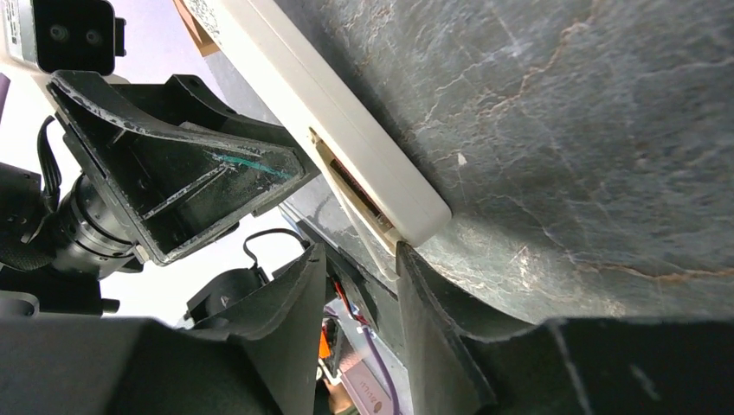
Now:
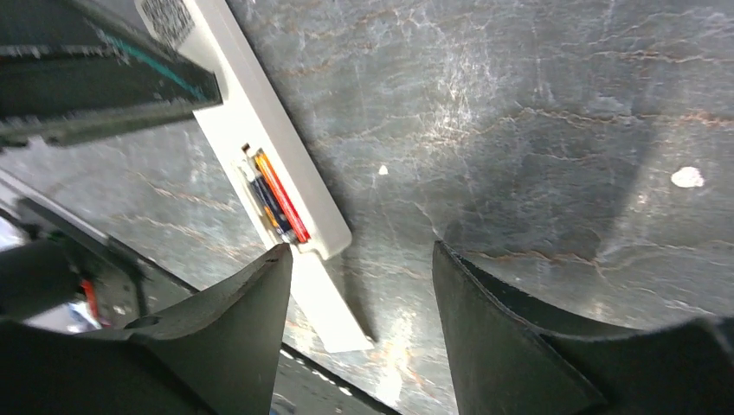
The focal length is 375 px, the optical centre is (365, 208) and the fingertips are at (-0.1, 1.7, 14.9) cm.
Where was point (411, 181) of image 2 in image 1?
[493, 168]
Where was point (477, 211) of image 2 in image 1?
[592, 199]
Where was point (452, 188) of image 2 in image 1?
[542, 168]
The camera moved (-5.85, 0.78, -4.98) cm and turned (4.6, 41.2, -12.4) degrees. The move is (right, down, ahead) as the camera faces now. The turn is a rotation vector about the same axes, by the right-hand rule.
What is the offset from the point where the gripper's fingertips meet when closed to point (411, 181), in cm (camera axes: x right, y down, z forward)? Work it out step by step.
Same point in image 1: (493, 168)
Lens distortion: small
Without the rotation = (493, 168) rotated by (-4.6, -41.2, 12.4) degrees = (215, 197)
Parallax in x = 215 - 411 = -196 px
Pixels from centre = 215 - 365 = -150 px
Depth = (focal length * move right - pixels from centre * move ahead) / parallax = (375 * (-5.85) - (-150) * (-4.98)) / (-196) = (-2193.75 - 747) / (-196) = -2940.75 / (-196) = 15.0 cm
Right of the camera = (x - centre x) * depth / focal length = (411 - 365) * 15.0 / 375 = 1.8 cm
Down from the camera = (y - centre y) * depth / focal length = (181 - 208) * 15.0 / 375 = -1.1 cm
Offset = (right, down, depth) - fingertips = (1.8, -1.1, 15.0) - (-0.1, 1.7, 14.9) = (1.9, -2.8, 0.1) cm
If I closed now, would that point be between the fingertips? no
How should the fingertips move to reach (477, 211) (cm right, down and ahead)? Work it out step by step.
Same point in image 1: (592, 199)
Lens distortion: small
Without the rotation = (592, 199) rotated by (-4.6, -41.2, 12.4) degrees = (295, 244)
Parallax in x = 295 - 477 = -182 px
Pixels from centre = 295 - 365 = -70 px
Depth = (focal length * move right - pixels from centre * move ahead) / parallax = (375 * (-5.85) - (-70) * (-4.98)) / (-182) = (-2193.75 - 348.6) / (-182) = -2542.35 / (-182) = 14.0 cm
Right of the camera = (x - centre x) * depth / focal length = (477 - 365) * 14.0 / 375 = 4.2 cm
Down from the camera = (y - centre y) * depth / focal length = (211 - 208) * 14.0 / 375 = 0.1 cm
Offset = (right, down, depth) - fingertips = (4.2, 0.1, 14.0) - (-0.1, 1.7, 14.9) = (4.3, -1.6, -0.9) cm
If I closed now, would that point be between the fingertips? maybe
